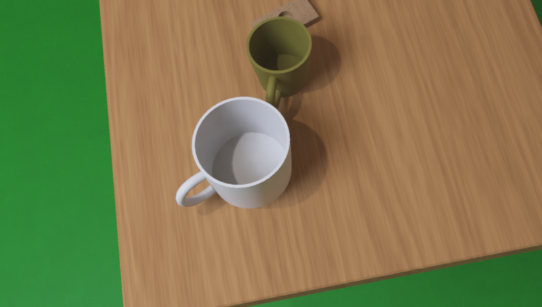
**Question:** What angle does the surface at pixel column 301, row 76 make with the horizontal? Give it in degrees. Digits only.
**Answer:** 84

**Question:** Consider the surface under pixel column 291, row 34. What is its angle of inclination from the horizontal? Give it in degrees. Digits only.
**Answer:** 84

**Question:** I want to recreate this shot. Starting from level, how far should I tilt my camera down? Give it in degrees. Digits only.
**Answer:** 67

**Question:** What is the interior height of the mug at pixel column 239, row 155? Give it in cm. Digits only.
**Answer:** 7

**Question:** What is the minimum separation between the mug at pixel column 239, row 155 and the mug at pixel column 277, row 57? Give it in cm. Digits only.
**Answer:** 1

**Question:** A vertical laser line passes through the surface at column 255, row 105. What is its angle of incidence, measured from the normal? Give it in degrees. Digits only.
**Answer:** 88

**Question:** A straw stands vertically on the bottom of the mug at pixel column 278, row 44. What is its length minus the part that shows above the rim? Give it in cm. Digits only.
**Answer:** 6

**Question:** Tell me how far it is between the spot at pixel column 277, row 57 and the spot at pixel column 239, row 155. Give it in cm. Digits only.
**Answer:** 13

